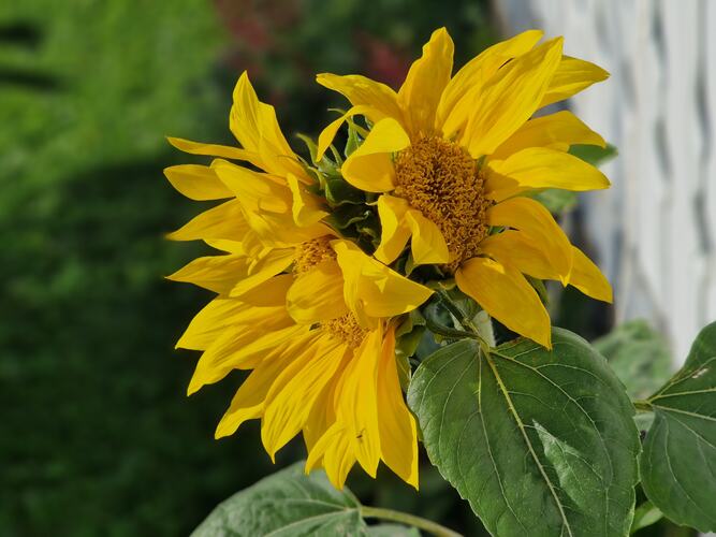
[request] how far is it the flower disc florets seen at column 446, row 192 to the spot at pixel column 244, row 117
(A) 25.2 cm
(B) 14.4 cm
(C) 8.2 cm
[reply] C
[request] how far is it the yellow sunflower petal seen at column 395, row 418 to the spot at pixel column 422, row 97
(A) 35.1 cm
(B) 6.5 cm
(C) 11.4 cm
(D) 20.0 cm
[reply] C
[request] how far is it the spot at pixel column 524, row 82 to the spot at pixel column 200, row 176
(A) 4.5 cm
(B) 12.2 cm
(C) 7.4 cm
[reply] B
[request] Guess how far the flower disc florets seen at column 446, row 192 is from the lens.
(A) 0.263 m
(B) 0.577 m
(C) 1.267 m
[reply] B
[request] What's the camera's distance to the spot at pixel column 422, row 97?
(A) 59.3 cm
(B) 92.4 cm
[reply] A
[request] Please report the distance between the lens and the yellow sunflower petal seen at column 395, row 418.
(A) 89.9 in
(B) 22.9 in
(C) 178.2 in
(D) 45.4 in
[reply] B
